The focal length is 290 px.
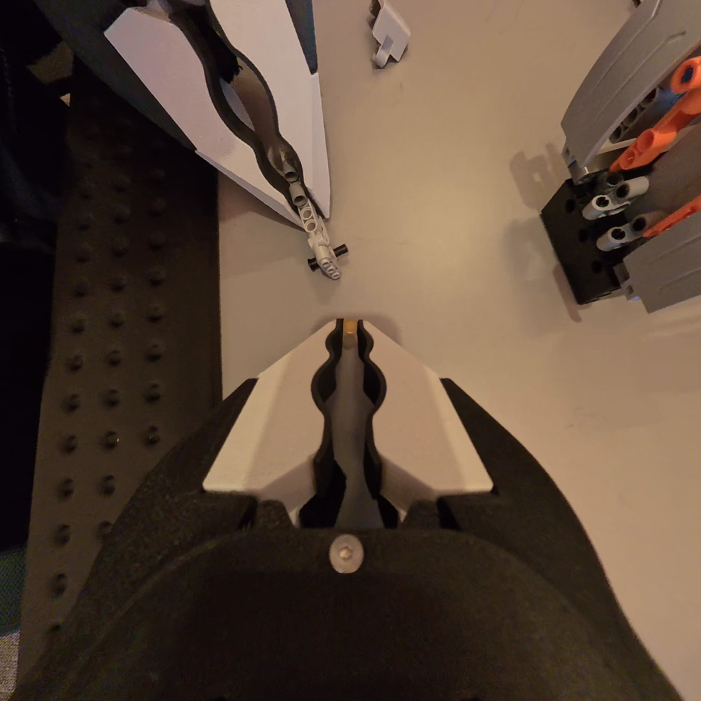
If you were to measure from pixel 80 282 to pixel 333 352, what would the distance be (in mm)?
164

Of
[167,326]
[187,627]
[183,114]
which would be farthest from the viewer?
[167,326]

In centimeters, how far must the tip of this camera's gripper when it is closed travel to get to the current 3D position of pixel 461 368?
6.3

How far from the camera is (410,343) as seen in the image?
0.525ft

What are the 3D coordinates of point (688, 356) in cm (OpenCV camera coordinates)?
(16.1, 0.3, 14.0)

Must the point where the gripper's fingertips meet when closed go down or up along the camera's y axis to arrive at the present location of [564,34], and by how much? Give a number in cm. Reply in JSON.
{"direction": "up", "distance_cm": 17.9}

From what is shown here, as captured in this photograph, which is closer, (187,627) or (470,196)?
(187,627)

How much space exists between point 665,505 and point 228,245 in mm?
262

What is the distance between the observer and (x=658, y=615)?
0.12 m

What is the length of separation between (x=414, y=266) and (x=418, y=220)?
0.095 feet

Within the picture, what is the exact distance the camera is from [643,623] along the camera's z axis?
124 mm

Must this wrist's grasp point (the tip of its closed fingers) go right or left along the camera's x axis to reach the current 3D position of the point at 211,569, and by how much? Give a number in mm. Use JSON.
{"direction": "left", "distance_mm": 23}

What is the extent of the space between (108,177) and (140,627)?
0.773 ft

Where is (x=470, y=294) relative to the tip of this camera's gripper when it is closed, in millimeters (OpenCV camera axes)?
(65, -15, 8)

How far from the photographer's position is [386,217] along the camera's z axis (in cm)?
17.5

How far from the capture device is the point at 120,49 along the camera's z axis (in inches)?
4.24

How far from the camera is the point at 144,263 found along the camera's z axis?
0.551ft

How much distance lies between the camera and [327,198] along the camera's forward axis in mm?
163

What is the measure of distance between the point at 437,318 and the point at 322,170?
0.320 feet

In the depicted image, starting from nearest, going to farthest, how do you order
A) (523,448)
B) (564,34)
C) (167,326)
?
(523,448) < (167,326) < (564,34)

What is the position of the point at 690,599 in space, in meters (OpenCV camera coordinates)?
(0.143, 0.105, 0.124)

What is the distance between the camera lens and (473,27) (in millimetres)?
190

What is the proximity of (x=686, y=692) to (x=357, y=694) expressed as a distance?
0.18 m

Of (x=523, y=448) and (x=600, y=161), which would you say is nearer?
(x=523, y=448)

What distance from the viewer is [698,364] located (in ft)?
0.46

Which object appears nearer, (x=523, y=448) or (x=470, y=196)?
(x=523, y=448)

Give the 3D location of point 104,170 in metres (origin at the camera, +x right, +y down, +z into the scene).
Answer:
(-0.153, -0.112, 0.184)
